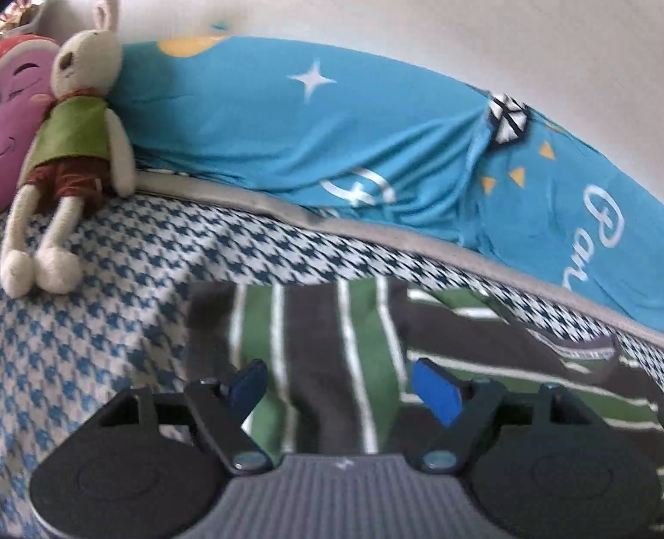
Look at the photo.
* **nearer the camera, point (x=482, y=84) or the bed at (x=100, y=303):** the bed at (x=100, y=303)
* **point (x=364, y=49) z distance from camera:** 31.4 cm
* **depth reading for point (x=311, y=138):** 30.3 cm
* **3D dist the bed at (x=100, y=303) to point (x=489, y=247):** 36.7 cm
